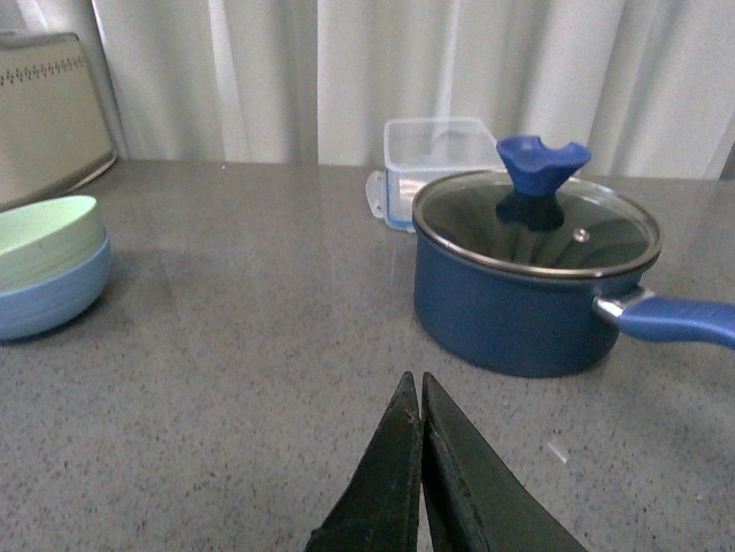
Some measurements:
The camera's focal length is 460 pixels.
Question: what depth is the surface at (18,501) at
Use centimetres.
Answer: 23.6

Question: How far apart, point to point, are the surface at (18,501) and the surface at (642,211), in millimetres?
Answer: 422

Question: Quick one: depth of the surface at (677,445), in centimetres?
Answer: 26.4

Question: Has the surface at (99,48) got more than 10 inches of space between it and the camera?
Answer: yes

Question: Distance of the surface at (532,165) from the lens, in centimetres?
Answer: 29.3

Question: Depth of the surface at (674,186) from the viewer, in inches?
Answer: 24.7

